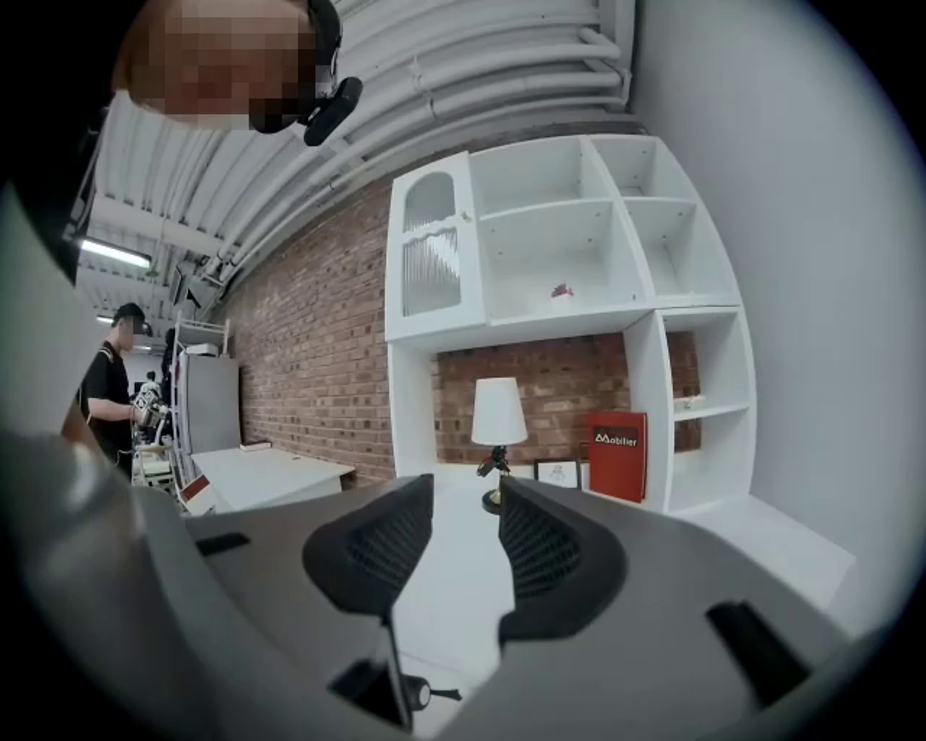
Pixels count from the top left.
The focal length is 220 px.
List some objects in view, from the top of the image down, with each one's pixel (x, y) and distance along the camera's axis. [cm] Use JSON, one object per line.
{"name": "white table lamp", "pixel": [498, 416], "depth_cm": 56.8}
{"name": "red book", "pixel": [618, 439], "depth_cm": 53.9}
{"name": "small picture frame", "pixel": [557, 472], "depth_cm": 65.1}

